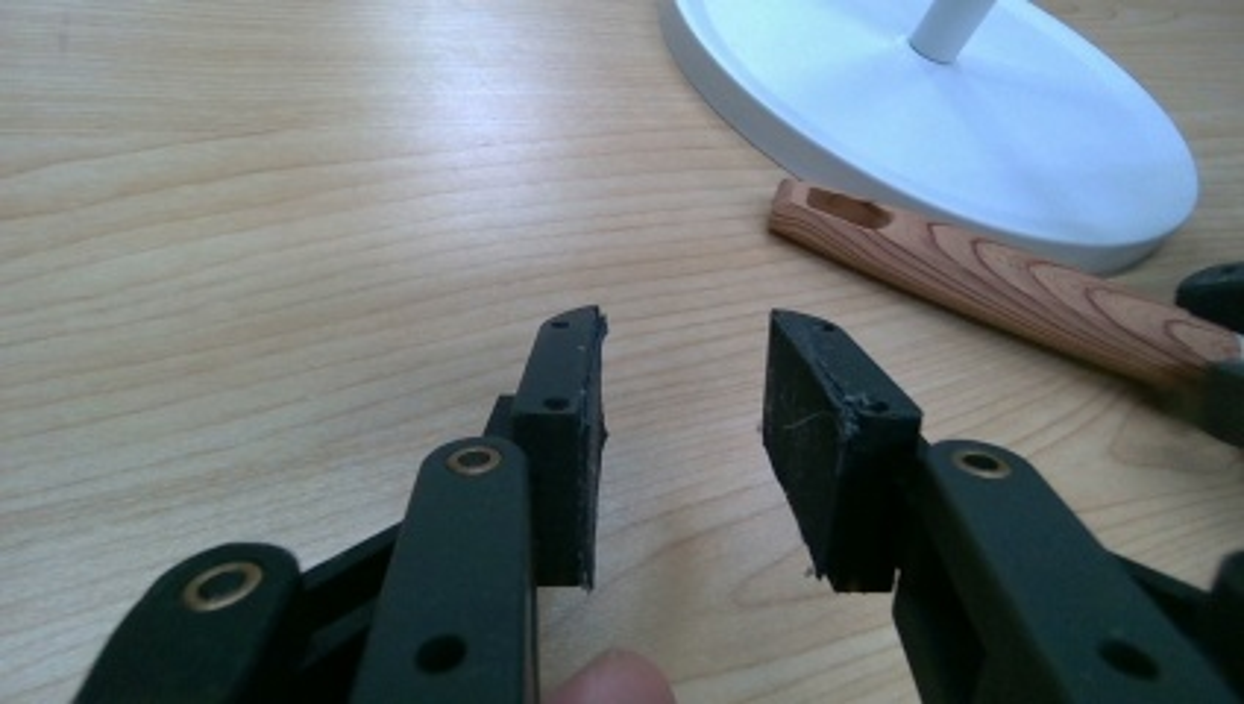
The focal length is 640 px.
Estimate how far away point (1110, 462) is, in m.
0.152
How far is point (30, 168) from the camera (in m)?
0.129
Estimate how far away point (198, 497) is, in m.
0.101
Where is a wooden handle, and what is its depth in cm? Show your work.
Location: (1040, 300)
Edges: (776, 203), (1211, 363)
Size in pixels = √((1211 − 776)² + (363 − 203)²) = 463 px
Physical size ≈ 11.0 cm
Distance from the camera = focal length × physical size ÷ size in pixels = 640 × 11.0 ÷ 463 = 15.2 cm
